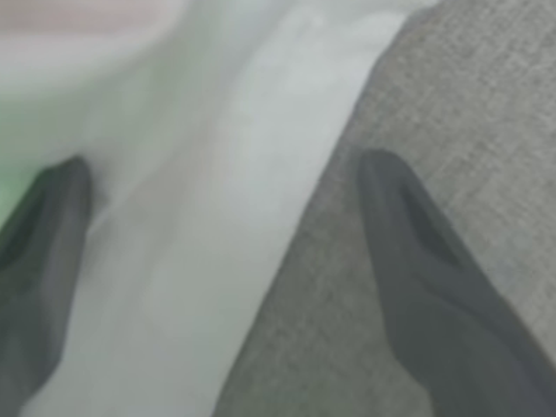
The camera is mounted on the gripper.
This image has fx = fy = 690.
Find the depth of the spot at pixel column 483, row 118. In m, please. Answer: 0.107m
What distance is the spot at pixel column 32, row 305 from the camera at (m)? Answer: 0.075m
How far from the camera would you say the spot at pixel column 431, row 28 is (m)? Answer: 0.103m
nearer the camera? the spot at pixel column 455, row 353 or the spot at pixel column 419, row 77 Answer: The spot at pixel column 455, row 353
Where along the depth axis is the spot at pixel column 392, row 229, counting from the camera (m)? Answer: 0.089m
